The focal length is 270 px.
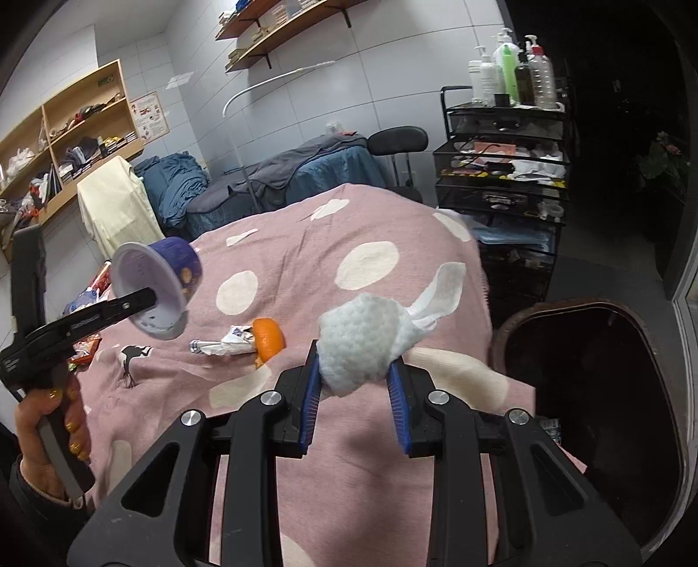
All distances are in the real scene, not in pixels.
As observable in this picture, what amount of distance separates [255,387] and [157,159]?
2913 mm

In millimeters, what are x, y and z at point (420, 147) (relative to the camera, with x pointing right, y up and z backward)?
(298, 605, -1076)

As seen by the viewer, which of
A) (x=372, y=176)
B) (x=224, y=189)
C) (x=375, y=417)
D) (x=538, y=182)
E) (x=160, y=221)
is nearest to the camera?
(x=375, y=417)

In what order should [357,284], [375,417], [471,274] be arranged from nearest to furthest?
[375,417] < [357,284] < [471,274]

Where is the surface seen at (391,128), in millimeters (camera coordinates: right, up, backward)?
(190, 791, -1213)

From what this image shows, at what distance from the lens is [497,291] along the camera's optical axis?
2.332 ft

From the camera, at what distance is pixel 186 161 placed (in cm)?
208.2

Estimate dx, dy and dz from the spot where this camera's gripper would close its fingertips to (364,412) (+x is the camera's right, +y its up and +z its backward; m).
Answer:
(0.005, -0.042, -0.018)

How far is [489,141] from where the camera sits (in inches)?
22.05

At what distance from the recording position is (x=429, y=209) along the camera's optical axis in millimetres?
402

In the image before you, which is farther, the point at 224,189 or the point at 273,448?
the point at 224,189

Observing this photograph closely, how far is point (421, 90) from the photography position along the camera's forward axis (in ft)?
3.228

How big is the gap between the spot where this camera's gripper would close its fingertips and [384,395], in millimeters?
44

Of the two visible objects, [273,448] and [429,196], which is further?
[429,196]

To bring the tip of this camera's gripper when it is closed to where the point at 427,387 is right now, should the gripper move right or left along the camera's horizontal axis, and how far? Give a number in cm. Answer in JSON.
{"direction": "right", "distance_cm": 2.5}

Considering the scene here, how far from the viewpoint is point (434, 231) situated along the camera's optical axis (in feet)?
1.041

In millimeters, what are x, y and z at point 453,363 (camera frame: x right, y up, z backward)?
(63, -51, -157)

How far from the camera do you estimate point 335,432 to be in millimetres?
142

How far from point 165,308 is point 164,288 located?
22 mm

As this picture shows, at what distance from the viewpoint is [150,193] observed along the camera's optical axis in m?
1.830

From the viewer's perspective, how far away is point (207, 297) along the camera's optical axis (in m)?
0.355

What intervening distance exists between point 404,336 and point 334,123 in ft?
5.224

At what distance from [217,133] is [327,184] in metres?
1.950

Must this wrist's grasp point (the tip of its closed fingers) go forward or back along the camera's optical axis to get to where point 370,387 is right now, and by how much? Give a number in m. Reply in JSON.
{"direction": "forward", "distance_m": 0.030}

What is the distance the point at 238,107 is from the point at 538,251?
227.7 cm

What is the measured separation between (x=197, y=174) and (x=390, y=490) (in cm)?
242.0

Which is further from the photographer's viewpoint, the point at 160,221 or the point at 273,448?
the point at 160,221
